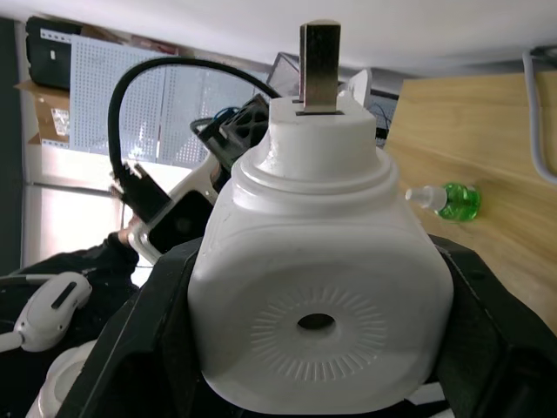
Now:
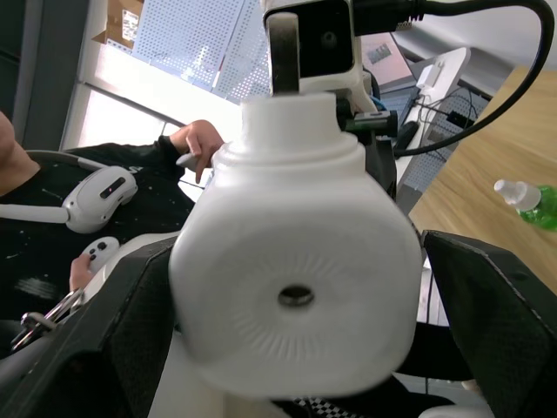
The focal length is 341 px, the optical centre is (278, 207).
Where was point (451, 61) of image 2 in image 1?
[358, 84]
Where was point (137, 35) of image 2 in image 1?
[70, 128]
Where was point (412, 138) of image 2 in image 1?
hidden
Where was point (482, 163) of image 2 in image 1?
[403, 171]
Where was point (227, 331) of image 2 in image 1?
moved
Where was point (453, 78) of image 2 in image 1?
[364, 98]
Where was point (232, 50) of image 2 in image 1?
[166, 120]
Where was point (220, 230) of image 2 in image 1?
moved
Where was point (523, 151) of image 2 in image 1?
[429, 154]
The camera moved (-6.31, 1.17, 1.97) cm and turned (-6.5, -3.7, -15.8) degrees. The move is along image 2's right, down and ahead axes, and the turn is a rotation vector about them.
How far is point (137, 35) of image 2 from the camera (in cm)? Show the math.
In image 1: (70, 128)
Lens distortion: small
Corrected for the turn = (70, 128) rotated by (6.5, 3.7, 15.8) degrees = (125, 38)
Parallax in x = 125 - 137 = -12 px
Pixels from centre = 125 - 278 = -153 px
Depth = (focal length * move right - pixels from centre * move ahead) / parallax = (341 * (-6.31) - (-153) * 1.97) / (-12) = (-2151.71 - (-301.41)) / (-12) = -1850.3 / (-12) = 154.2 cm
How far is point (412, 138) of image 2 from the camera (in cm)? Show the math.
In image 1: hidden, so can't triangulate
Depth: about 90.9 cm
